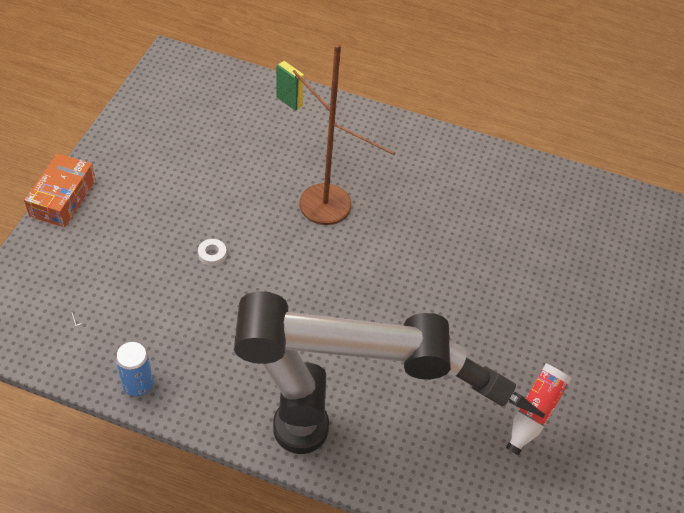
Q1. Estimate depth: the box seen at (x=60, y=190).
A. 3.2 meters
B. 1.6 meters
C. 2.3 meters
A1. C.

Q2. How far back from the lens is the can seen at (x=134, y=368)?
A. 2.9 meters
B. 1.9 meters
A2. B.

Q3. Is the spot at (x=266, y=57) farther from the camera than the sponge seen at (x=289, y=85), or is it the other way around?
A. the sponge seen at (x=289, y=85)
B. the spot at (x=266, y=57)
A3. B.

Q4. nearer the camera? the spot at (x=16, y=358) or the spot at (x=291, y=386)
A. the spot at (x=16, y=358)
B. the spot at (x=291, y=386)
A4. B.

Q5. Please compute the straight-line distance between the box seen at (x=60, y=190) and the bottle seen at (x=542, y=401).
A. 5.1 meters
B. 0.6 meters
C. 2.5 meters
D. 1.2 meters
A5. D.

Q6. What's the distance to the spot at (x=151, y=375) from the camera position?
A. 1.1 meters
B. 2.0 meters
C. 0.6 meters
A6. B.

